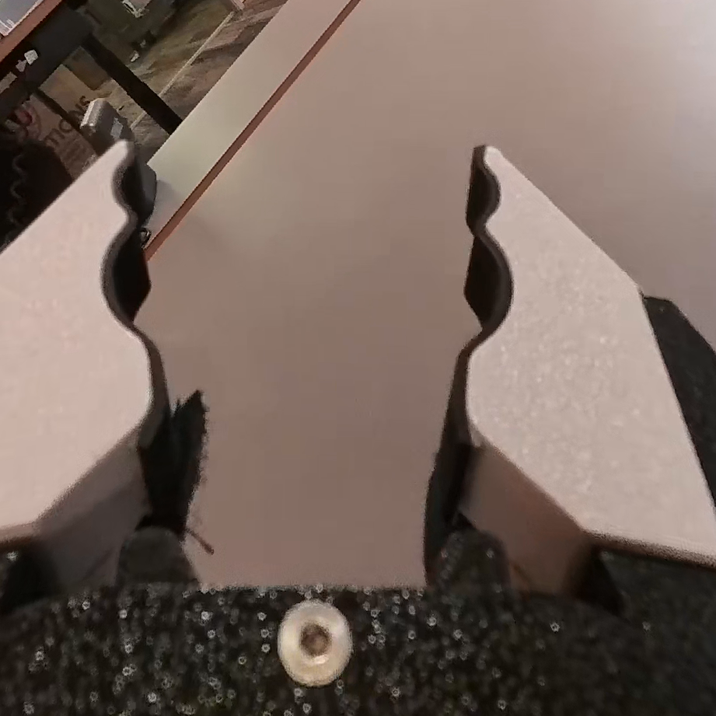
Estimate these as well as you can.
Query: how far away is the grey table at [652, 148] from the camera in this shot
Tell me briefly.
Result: 22.7 cm.
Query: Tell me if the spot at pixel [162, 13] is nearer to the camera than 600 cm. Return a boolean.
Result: True
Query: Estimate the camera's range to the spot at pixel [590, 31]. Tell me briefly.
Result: 28.2 cm.
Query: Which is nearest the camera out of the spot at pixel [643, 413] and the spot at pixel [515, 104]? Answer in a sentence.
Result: It's the spot at pixel [643, 413].
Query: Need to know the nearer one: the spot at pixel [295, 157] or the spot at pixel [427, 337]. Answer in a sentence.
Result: The spot at pixel [427, 337] is the nearer one.
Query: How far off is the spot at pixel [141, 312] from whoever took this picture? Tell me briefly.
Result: Looks like 40.8 cm.
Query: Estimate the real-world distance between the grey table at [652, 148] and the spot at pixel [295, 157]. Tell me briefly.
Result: Best guess: 23.6 cm.
